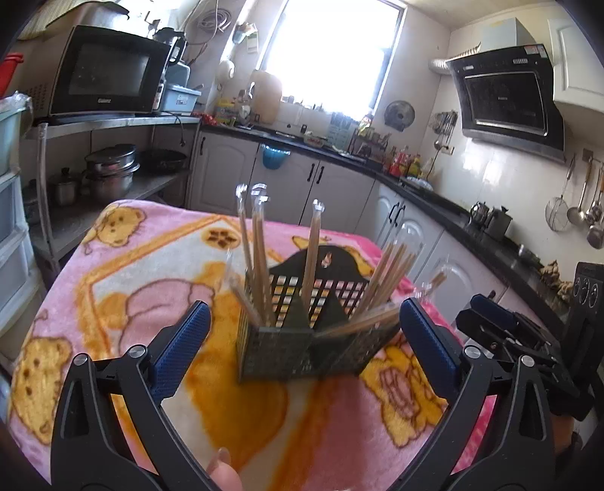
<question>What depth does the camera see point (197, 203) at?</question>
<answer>155.8 cm.</answer>
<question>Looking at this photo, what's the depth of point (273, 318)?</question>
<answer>24.9 cm.</answer>
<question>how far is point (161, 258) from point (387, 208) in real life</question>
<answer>124.1 cm.</answer>
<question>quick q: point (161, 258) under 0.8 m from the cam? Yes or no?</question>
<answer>Yes.</answer>
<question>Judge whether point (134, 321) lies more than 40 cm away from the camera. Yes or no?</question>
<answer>No.</answer>
